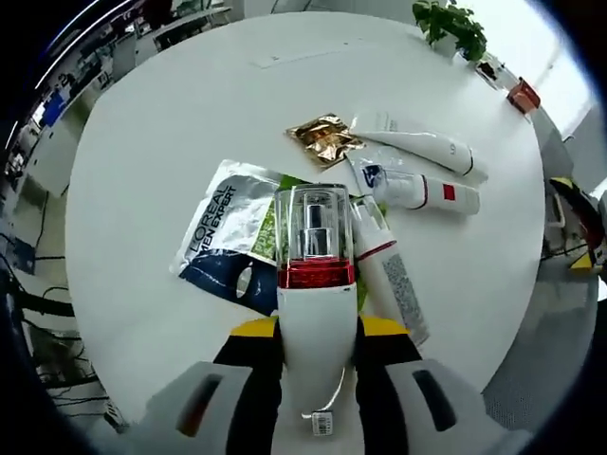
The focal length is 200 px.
Input: Find which of the surface at x=188, y=210 and the surface at x=390, y=281 lies farther from the camera.
Output: the surface at x=188, y=210
Input: what's the real distance the surface at x=436, y=181 to the surface at x=409, y=206
Output: about 3.8 centimeters
Input: Tell me the distance between the camera and the surface at x=409, y=206.
Output: about 16.4 centimeters
Input: Would you say the surface at x=444, y=253 lies more than 7 centimeters from where the camera is?
Output: yes
Input: Give me the depth of the surface at x=346, y=100.
Output: about 22.9 centimeters
Input: depth of the surface at x=405, y=237
Output: about 16.9 centimeters
